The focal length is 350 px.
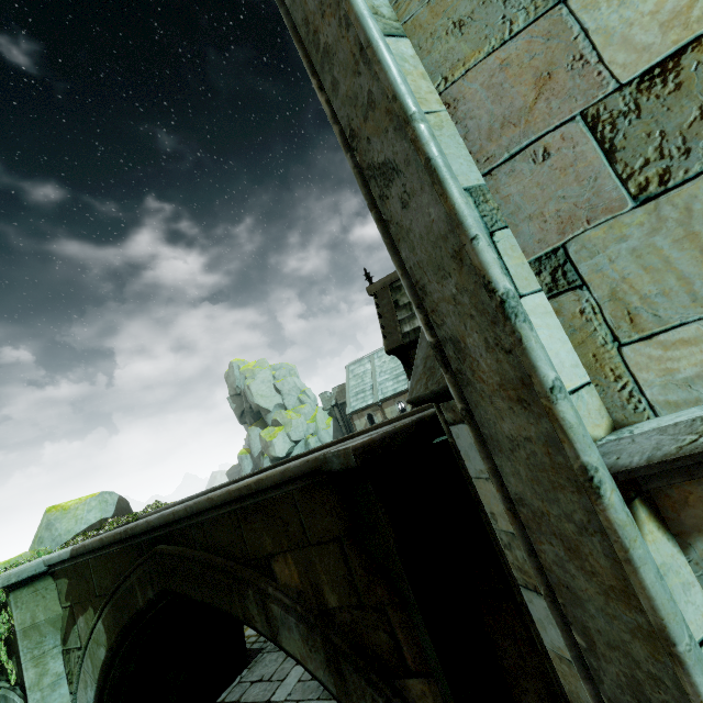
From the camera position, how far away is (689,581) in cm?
125

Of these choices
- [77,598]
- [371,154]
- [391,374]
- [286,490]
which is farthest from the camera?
[391,374]

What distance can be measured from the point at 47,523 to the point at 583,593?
62.8ft

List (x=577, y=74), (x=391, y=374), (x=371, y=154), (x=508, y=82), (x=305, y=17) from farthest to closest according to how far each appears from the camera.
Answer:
1. (x=391, y=374)
2. (x=305, y=17)
3. (x=371, y=154)
4. (x=508, y=82)
5. (x=577, y=74)

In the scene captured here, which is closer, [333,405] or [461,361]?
[461,361]

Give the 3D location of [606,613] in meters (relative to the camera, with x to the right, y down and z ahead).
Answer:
(0.98, 1.00, 1.34)

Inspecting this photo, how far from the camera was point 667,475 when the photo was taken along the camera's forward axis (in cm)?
128

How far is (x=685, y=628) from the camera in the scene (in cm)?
112

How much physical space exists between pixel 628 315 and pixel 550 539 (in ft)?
3.21

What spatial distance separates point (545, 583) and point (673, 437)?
878 millimetres

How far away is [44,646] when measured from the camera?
7.53 meters

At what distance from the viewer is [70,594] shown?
7.47m

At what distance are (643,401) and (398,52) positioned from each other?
1891mm

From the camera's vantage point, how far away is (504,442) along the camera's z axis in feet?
5.20

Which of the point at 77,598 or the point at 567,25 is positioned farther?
the point at 77,598

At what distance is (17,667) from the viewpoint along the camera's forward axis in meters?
8.47

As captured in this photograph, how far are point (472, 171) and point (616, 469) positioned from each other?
1337 millimetres

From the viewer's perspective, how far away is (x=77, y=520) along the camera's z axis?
14219mm

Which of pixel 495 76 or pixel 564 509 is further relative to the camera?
pixel 495 76

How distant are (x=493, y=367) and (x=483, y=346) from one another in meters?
0.10

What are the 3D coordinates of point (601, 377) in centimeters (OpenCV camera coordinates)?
(99, 10, 139)

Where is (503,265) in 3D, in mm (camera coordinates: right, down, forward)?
(634, -359, 1464)

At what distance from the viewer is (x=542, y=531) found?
153cm
